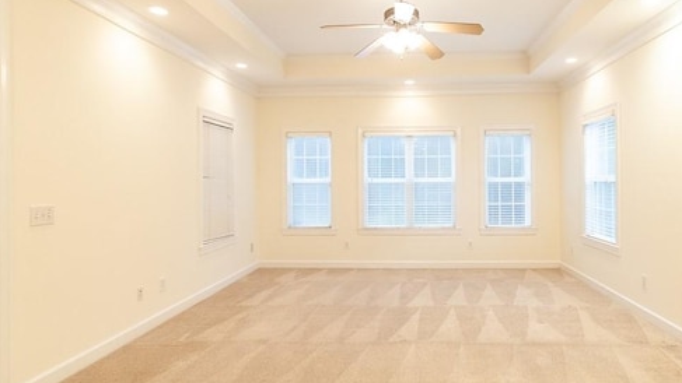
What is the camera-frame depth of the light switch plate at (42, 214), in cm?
288.8
